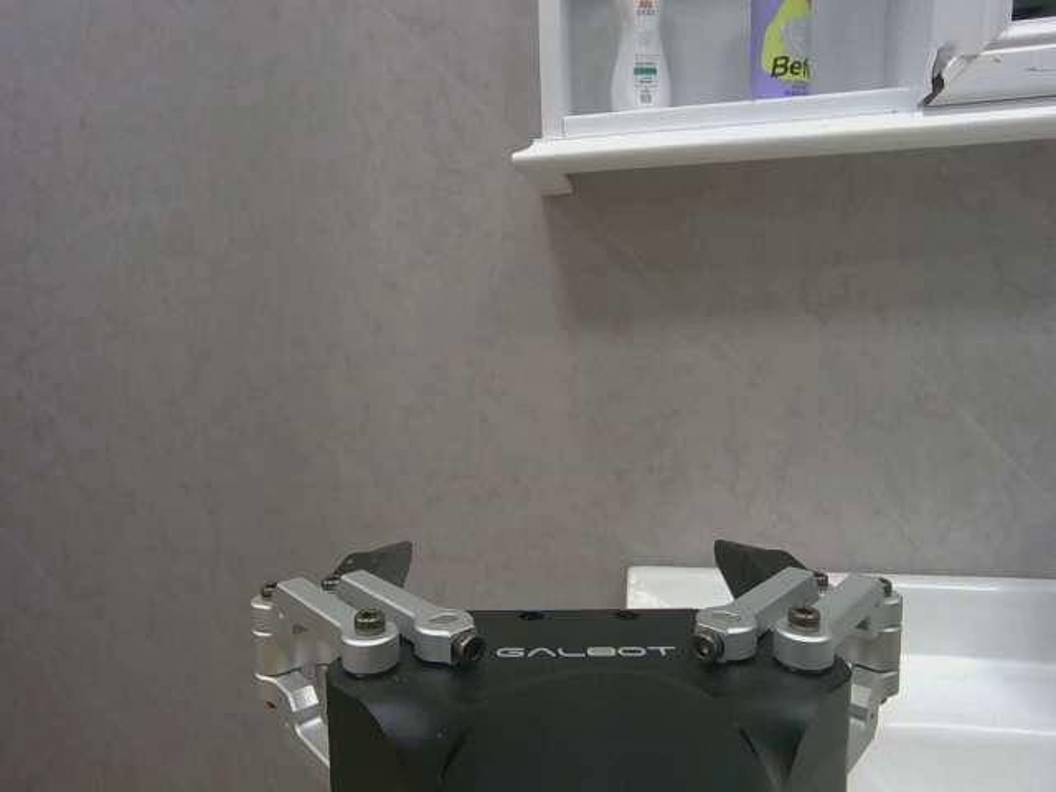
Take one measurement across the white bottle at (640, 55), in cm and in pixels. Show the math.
Physical span ≈ 3.7 cm
Edges: (617, 55), (664, 55)
Apparent span = 664 − 617 = 47 px
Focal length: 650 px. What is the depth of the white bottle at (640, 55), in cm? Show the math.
Distance = focal length × physical span / apparent span = 650 × 3.7 / 47 = 51.2 cm
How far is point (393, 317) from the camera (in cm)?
65.9
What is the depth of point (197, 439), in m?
0.719
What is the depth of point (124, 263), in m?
0.705
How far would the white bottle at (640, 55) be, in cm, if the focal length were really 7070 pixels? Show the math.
Distance = focal length × physical span / apparent span = 7070 × 3.7 / 47 = 556.6 cm
